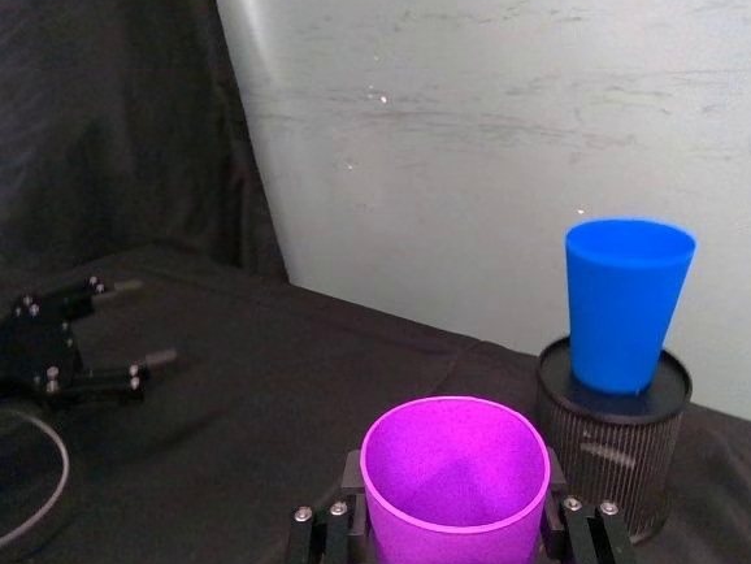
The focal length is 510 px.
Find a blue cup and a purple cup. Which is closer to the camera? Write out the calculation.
Blue cup: pixel (628, 265), depth ≈ 23.5 cm
Purple cup: pixel (455, 467), depth ≈ 16.1 cm
Comparison: 16.1 < 23.5
Closer to the camera: purple cup
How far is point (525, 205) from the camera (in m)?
0.75
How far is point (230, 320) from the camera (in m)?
0.58
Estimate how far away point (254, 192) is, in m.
0.96
